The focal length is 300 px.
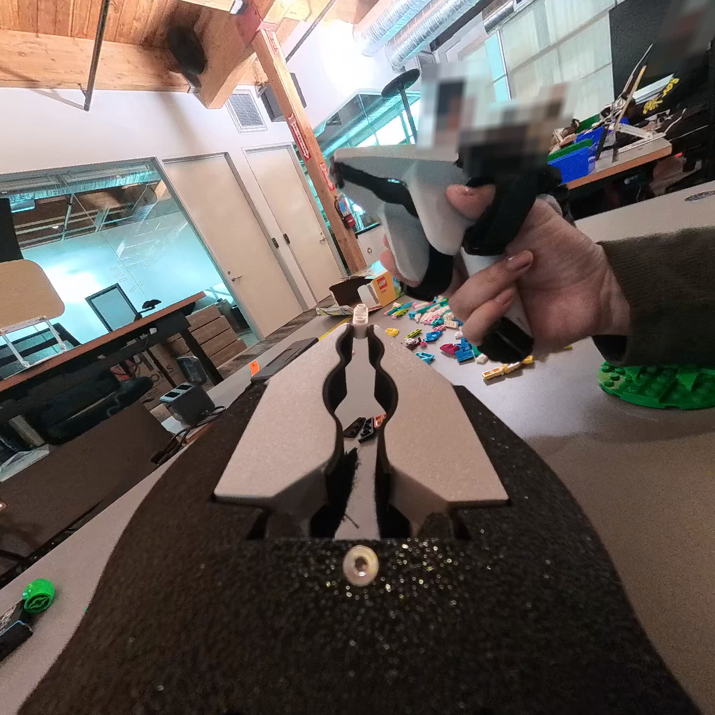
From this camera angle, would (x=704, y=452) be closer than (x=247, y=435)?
No

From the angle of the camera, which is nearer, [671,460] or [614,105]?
[671,460]

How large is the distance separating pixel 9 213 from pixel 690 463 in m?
1.790

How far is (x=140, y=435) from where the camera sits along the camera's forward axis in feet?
1.487

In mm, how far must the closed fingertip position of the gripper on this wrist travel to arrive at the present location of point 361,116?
6109

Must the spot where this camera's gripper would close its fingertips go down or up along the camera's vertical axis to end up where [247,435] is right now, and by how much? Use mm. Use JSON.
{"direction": "down", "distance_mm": 35}

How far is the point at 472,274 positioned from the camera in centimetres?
19.5

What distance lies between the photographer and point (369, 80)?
165.76 inches

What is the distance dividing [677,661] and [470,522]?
0.356 ft

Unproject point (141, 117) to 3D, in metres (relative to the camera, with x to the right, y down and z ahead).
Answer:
(-2.395, -2.668, 3.330)

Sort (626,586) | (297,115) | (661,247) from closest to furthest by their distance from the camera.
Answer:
(626,586)
(661,247)
(297,115)

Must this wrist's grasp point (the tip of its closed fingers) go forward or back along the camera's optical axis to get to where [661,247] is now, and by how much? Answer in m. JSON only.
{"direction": "forward", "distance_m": 0.023}

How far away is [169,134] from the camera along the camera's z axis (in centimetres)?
353.7

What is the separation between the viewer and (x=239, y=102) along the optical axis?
4.148 metres

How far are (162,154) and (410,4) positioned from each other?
3.424 metres

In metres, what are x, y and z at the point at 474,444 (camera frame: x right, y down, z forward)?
(0.030, 0.022, 0.076)

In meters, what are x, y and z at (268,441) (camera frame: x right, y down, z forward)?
(-0.023, 0.021, 0.076)

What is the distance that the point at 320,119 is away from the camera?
14.886ft

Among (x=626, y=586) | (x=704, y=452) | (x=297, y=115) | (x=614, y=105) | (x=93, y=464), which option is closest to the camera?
(x=626, y=586)

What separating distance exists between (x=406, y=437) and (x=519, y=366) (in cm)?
22.2

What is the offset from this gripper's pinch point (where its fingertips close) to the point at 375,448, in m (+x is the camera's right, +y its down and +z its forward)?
(0.014, 0.089, 0.091)

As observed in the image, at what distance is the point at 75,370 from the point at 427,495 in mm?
1791

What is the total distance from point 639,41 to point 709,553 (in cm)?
607.9

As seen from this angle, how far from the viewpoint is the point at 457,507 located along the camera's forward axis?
6.3cm

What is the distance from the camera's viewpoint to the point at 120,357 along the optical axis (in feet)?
4.647

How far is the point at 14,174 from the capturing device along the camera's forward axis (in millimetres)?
2638

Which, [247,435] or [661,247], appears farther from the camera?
[661,247]
